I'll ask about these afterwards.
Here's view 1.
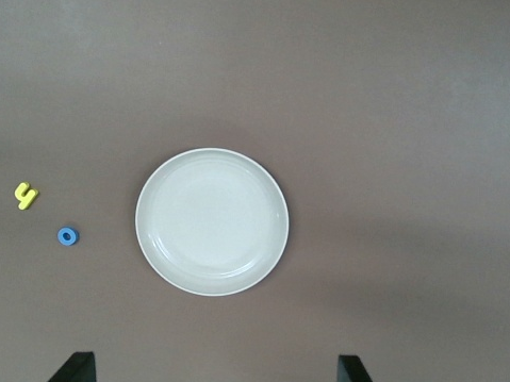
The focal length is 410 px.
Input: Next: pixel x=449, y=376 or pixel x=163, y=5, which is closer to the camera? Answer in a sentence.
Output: Of pixel x=449, y=376 and pixel x=163, y=5, the one in front from the camera's view is pixel x=163, y=5.
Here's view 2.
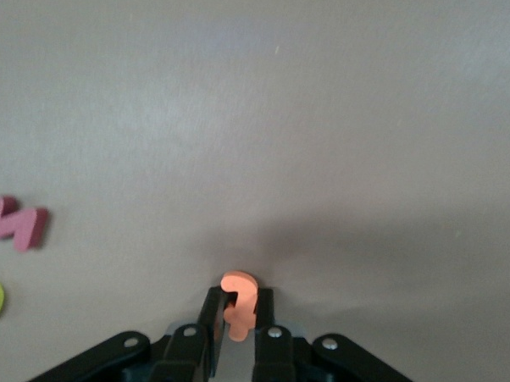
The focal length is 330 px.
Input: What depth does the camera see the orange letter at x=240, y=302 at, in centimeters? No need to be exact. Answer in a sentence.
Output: Seen from the camera, the orange letter at x=240, y=302 lies at a depth of 15 centimetres.
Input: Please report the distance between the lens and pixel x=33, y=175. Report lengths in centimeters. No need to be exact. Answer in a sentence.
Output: Along the camera's viewing axis, pixel x=33, y=175 is 17 centimetres out.
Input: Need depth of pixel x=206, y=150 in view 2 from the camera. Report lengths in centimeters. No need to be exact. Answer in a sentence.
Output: The distance between the lens and pixel x=206, y=150 in view 2 is 16 centimetres.
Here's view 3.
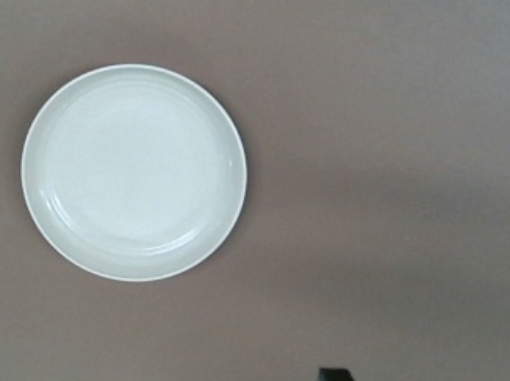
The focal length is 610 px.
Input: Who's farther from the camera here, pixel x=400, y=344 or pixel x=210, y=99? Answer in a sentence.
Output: Looking at pixel x=400, y=344 and pixel x=210, y=99, the one further back is pixel x=400, y=344.
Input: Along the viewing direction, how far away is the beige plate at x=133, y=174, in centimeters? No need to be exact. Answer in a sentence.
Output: The beige plate at x=133, y=174 appears at a camera distance of 54 centimetres.
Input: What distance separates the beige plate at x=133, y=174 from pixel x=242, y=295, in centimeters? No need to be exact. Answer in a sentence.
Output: The distance of the beige plate at x=133, y=174 from pixel x=242, y=295 is about 16 centimetres.
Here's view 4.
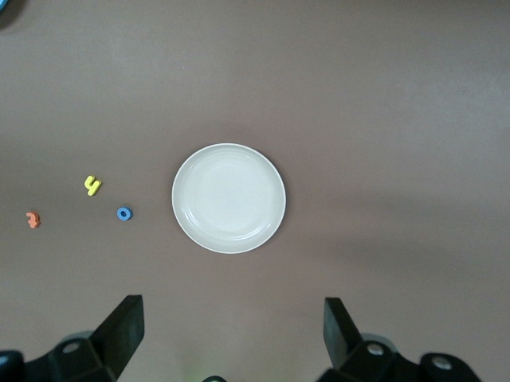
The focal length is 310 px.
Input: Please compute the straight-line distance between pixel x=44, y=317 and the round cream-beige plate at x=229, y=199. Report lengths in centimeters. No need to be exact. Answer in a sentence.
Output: The direct distance between pixel x=44, y=317 and the round cream-beige plate at x=229, y=199 works out to 48 centimetres.
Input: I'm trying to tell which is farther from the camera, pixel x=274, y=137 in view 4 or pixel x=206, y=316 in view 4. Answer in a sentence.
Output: Ranking pixel x=274, y=137 in view 4 and pixel x=206, y=316 in view 4 by depth, the farther comes out as pixel x=206, y=316 in view 4.
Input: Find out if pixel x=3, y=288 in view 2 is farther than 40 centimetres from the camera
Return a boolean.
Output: false
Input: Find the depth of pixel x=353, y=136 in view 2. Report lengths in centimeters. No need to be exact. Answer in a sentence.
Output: The estimated depth of pixel x=353, y=136 in view 2 from the camera is 16 centimetres.
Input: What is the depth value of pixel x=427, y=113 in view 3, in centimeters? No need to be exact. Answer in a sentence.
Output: Measured from the camera, pixel x=427, y=113 in view 3 is 55 centimetres away.
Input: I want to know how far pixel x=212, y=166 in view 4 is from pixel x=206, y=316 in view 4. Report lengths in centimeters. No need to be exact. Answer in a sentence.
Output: The vector from pixel x=212, y=166 in view 4 to pixel x=206, y=316 in view 4 has a length of 31 centimetres.
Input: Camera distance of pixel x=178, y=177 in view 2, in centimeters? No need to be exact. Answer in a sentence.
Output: Along the camera's viewing axis, pixel x=178, y=177 in view 2 is 16 centimetres out.
